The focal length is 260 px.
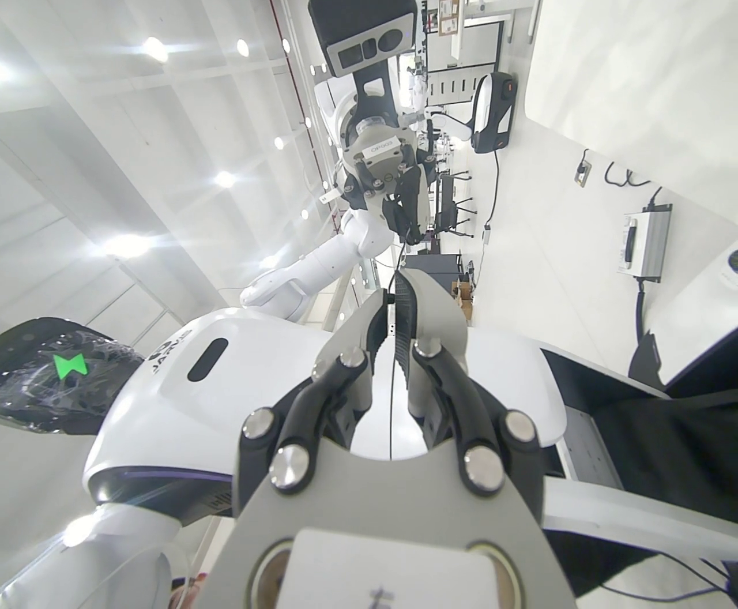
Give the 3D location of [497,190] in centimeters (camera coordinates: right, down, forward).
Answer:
(127.9, -112.8, 307.6)

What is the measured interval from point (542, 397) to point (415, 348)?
11.18 inches

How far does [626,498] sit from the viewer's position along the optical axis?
0.29 meters

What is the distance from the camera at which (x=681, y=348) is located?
0.53 m

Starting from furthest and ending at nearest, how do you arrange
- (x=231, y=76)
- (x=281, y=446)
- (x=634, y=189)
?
(x=231, y=76)
(x=634, y=189)
(x=281, y=446)

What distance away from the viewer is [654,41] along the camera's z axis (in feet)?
0.77

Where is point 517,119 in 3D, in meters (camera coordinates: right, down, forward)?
(1.195, -1.568, 2.434)

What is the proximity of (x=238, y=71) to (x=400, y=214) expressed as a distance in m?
6.43

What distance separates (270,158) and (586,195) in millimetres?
5764

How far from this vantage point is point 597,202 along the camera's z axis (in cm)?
133.6

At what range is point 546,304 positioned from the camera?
74.54 inches

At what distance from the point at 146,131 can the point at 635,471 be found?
17.974 feet

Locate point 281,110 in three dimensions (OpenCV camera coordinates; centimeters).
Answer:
(-238.7, -378.3, 557.9)

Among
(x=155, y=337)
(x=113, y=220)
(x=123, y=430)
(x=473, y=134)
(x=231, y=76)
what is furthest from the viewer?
(x=231, y=76)

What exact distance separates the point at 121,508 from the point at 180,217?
4.88m

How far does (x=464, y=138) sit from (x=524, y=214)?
127.8 cm

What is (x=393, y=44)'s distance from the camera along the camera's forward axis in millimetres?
179

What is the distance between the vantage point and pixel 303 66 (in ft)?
19.21

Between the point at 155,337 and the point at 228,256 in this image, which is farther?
the point at 228,256

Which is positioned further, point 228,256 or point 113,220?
point 228,256

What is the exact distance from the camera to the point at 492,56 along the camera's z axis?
287.9 cm

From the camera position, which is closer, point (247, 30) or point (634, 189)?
point (634, 189)

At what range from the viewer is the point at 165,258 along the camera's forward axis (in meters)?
3.85
